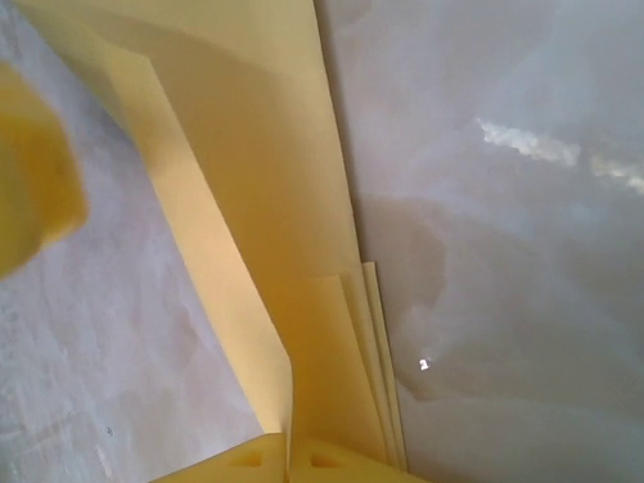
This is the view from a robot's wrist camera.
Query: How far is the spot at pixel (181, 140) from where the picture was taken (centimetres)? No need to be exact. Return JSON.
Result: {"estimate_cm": 10}
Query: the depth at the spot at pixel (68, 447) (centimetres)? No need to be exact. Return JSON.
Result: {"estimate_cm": 20}
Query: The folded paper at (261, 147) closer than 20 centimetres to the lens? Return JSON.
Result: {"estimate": true}
